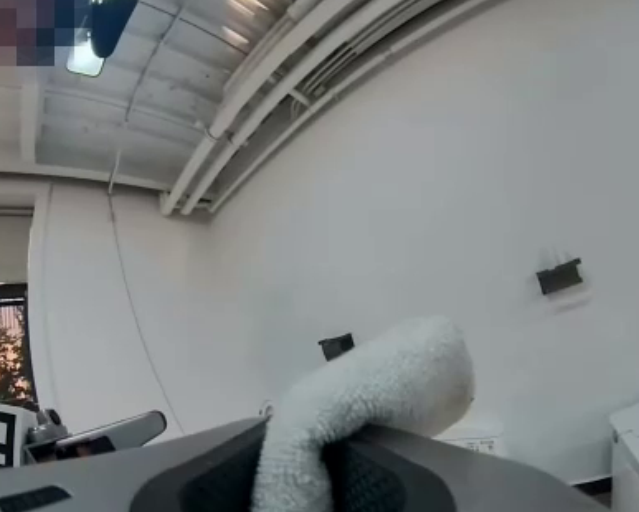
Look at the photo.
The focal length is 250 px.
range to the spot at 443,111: 1.29 metres
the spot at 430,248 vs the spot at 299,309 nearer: the spot at 430,248
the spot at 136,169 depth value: 2.00 metres
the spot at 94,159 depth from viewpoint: 1.70 metres
